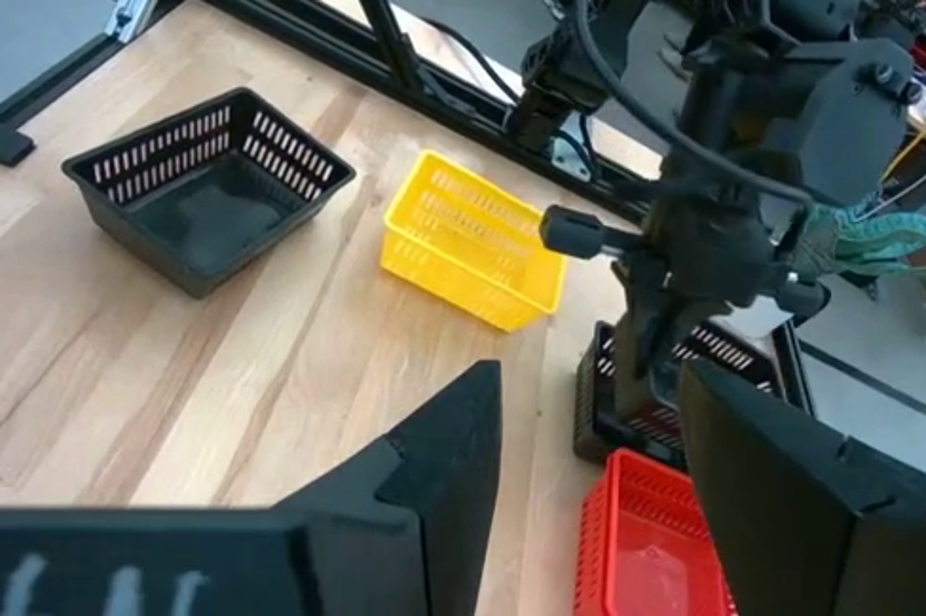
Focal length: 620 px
Relative to the black basket @ <200, 188>, which way is the red basket @ <648, 556> in the photo: right or left?
right
Is the black basket @ <200, 188> narrower than 32 centimetres or not?
yep
If someone slid the black basket @ <200, 188> over to the red basket @ <648, 556>, would it travel up or down in the frame?
down
